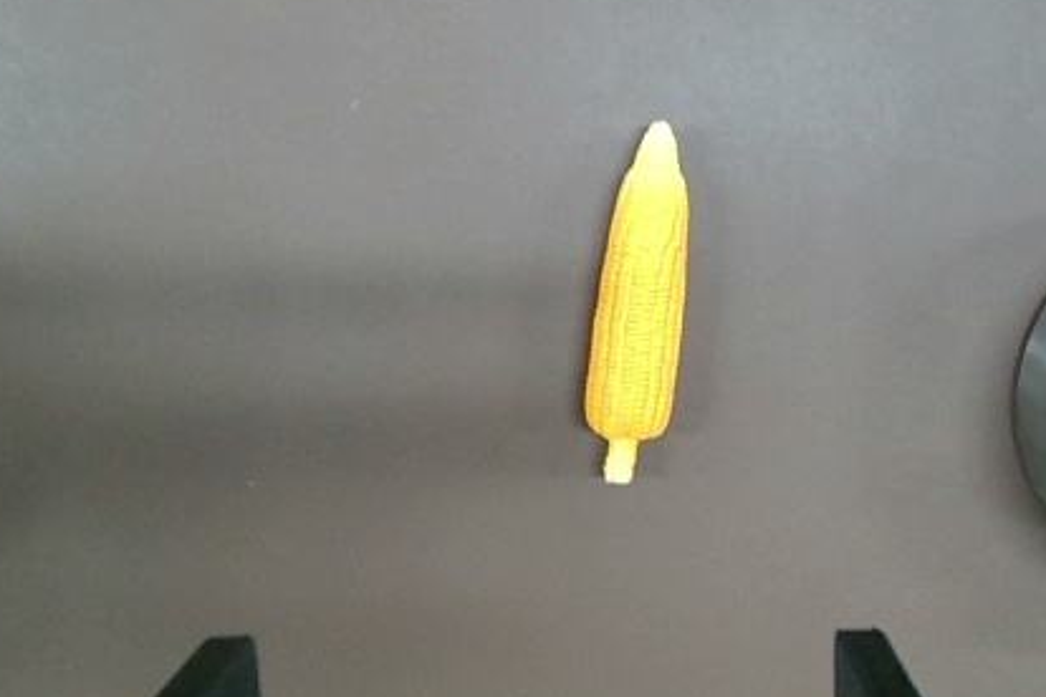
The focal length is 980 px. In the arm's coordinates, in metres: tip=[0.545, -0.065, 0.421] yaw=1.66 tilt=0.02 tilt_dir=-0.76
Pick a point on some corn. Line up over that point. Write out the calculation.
Corn: at (640, 291)
Going straight down, the gripper lands at: (600, 305)
Offset right in the picture ≈ 0.023 m
Offset up in the picture ≈ 0.009 m
Picture right, in the arm's axes = (cos(yaw), sin(yaw)) = (cos(1.66), sin(1.66)) = (-0.089, 0.996)
Picture up, in the arm's axes = (-sin(yaw), cos(yaw)) = (-0.996, -0.089)
Move = offset right × picture right + offset up × picture up = 0.023 × (-0.089, 0.996) + 0.009 × (-0.996, -0.089) = (-0.011, 0.022) m
Target = tip + move = (0.545, -0.065) + (-0.011, 0.022) = (0.534, -0.043) m
Length of the move = √((-0.011)² + 0.022²) = 0.025 m
Lined up already (within 0.02 m)? 0.025 ≥ 0.02, so no
